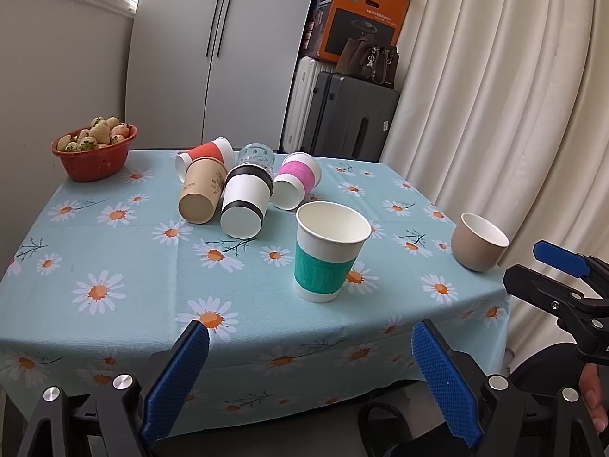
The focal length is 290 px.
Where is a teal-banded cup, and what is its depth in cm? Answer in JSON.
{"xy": [314, 273], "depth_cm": 28.1}
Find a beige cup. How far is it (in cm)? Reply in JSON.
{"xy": [479, 241], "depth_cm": 39.0}
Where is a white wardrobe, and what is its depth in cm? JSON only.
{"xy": [219, 22], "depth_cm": 114.6}
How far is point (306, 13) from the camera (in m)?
1.254
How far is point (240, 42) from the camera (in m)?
1.268
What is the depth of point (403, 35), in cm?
120.2
